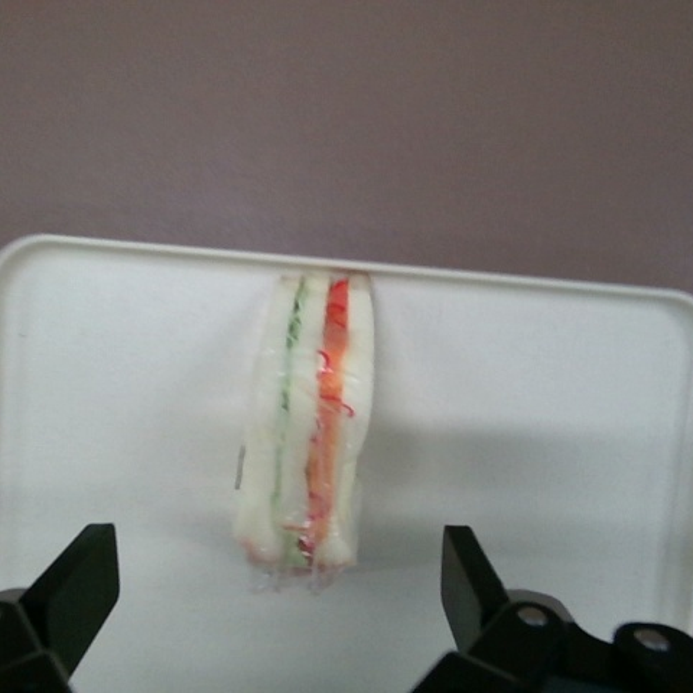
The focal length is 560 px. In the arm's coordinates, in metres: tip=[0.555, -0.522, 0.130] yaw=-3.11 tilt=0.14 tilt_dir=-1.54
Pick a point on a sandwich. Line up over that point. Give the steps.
Sandwich: at (306, 435)
Going straight down, the gripper lands at: (295, 476)
Error right in the picture ≈ 0.005 m
Error up in the picture ≈ 0.017 m
Picture right, in the arm's axes = (cos(yaw), sin(yaw)) = (cos(-3.11), sin(-3.11)) = (-1.000, -0.032)
Picture up, in the arm's axes = (-sin(yaw), cos(yaw)) = (0.032, -1.000)
Move = error right × picture right + error up × picture up = 0.005 × (-1.000, -0.032) + 0.017 × (0.032, -1.000) = (-0.004, -0.017) m
New position = tip + move = (0.555, -0.522) + (-0.004, -0.017) = (0.551, -0.539) m
Length of the move = √((-0.004)² + (-0.017)²) = 0.017 m
Lined up before the move (within 0.02 m)? 0.017 < 0.02, so yes
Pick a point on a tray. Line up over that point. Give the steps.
Tray: at (553, 435)
Going straight down, the gripper lands at: (295, 476)
Error right in the picture ≈ 0.133 m
Error up in the picture ≈ 0.005 m
Picture right, in the arm's axes = (cos(yaw), sin(yaw)) = (cos(-3.11), sin(-3.11)) = (-1.000, -0.032)
Picture up, in the arm's axes = (-sin(yaw), cos(yaw)) = (0.032, -1.000)
Move = error right × picture right + error up × picture up = 0.133 × (-1.000, -0.032) + 0.005 × (0.032, -1.000) = (-0.133, -0.009) m
New position = tip + move = (0.555, -0.522) + (-0.133, -0.009) = (0.422, -0.531) m
Length of the move = √((-0.133)² + (-0.009)²) = 0.133 m
Lined up before the move (within 0.02 m)? 0.133 ≥ 0.02, so no
